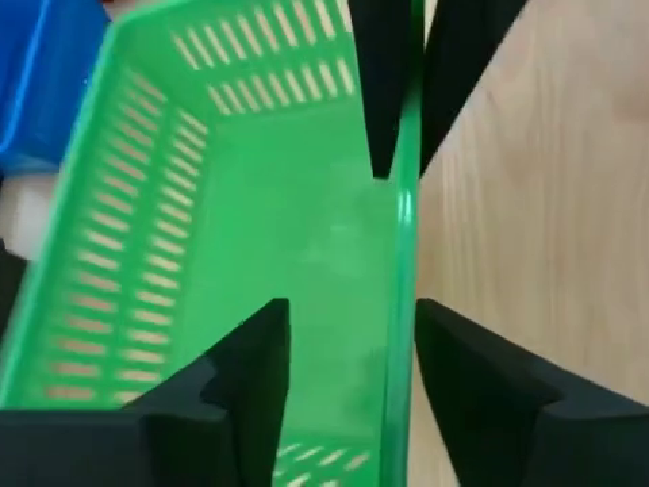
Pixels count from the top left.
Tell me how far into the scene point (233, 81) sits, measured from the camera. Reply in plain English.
From the viewpoint of this photo, point (233, 81) is 6.8 in away.
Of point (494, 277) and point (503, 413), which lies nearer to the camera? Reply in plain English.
Point (494, 277) and point (503, 413) differ in depth, and the closer of them is point (503, 413).
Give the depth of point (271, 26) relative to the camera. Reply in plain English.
The scene depth at point (271, 26) is 5.9 in.
